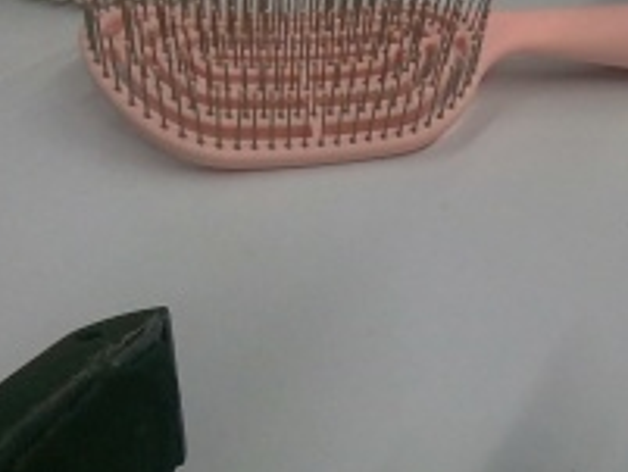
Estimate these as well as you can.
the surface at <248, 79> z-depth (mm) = 220
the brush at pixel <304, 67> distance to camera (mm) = 226
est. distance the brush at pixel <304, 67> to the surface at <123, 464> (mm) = 171
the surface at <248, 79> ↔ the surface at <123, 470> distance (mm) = 162
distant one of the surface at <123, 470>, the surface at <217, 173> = surface at <217, 173>
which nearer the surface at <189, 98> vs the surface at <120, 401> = surface at <120, 401>
